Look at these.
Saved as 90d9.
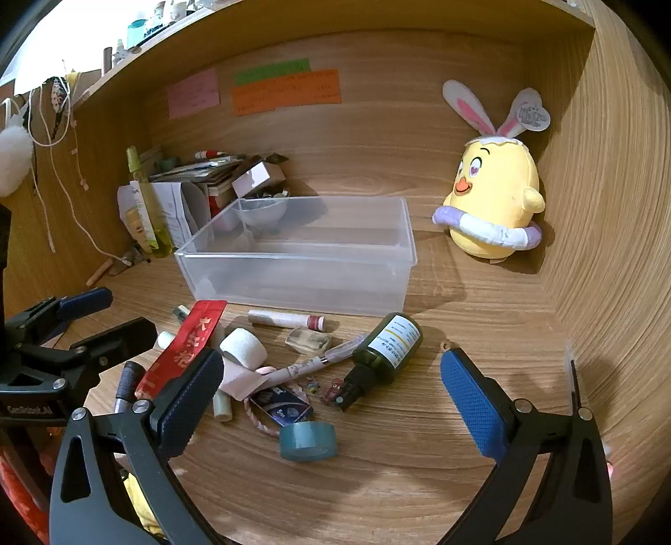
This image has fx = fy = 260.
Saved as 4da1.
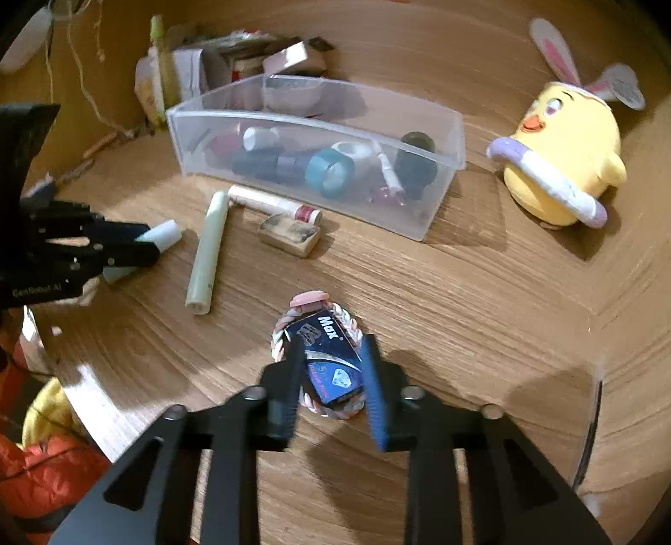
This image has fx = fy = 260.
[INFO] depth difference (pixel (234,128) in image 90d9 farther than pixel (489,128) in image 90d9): 143 mm
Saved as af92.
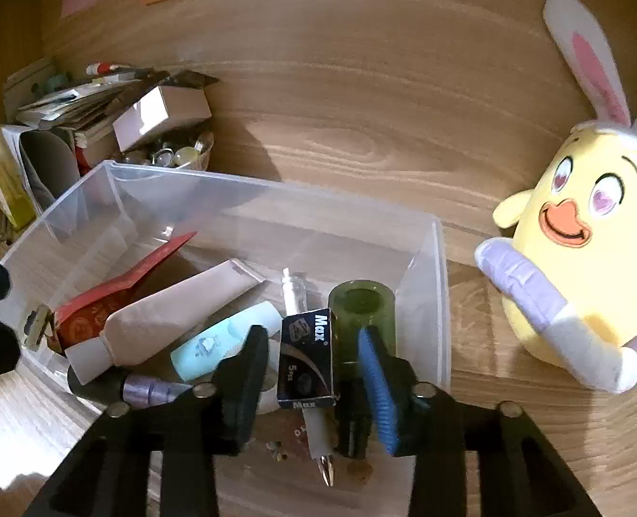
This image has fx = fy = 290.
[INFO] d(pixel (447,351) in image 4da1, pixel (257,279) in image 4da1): 127 mm
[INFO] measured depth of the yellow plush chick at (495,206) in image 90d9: 260 mm
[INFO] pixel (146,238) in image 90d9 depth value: 411 mm
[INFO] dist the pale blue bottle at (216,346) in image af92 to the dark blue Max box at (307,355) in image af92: 58 mm
